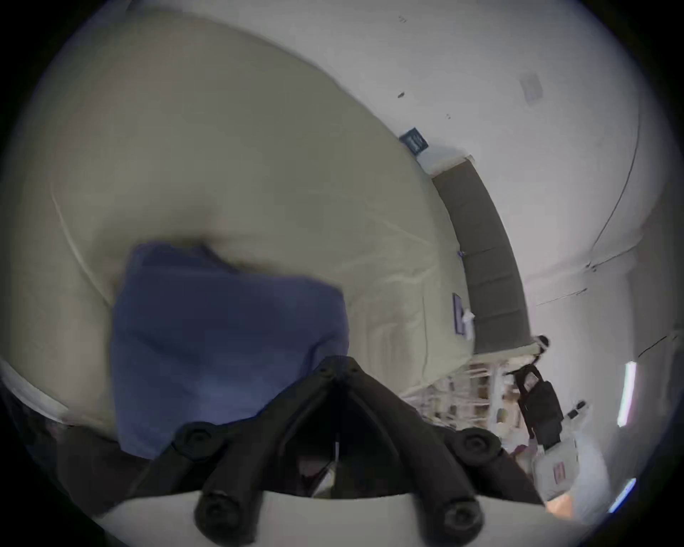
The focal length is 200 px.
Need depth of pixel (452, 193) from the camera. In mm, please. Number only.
1031
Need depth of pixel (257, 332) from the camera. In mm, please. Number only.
173
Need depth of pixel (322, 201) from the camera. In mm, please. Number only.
312
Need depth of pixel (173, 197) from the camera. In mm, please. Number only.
149
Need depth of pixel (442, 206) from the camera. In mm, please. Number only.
995
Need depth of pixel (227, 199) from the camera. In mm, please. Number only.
195
